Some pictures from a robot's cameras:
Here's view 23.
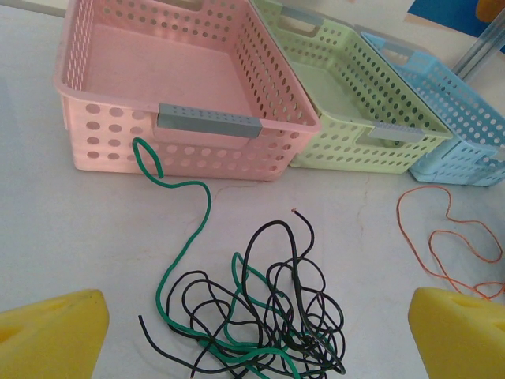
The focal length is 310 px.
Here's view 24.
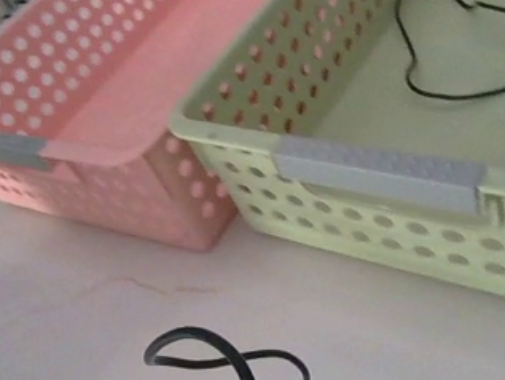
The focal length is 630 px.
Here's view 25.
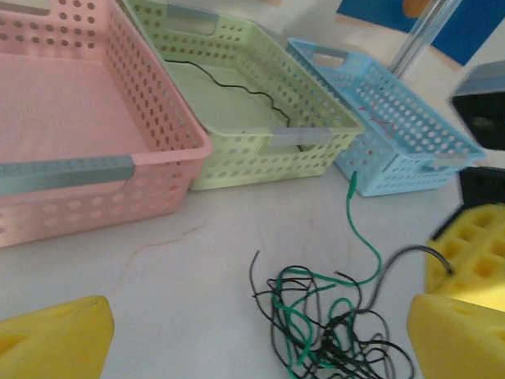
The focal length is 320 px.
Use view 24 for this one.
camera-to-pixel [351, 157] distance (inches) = 8.6
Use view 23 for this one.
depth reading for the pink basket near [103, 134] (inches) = 8.9
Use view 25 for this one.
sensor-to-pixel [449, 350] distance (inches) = 3.0
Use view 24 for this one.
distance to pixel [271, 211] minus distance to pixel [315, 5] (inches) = -2.1
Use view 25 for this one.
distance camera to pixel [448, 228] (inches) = 6.9
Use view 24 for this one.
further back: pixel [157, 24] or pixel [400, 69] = pixel [157, 24]
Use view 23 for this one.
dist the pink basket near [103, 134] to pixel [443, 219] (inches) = 15.9
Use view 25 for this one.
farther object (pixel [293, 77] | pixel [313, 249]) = pixel [293, 77]
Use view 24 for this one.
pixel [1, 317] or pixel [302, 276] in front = pixel [302, 276]
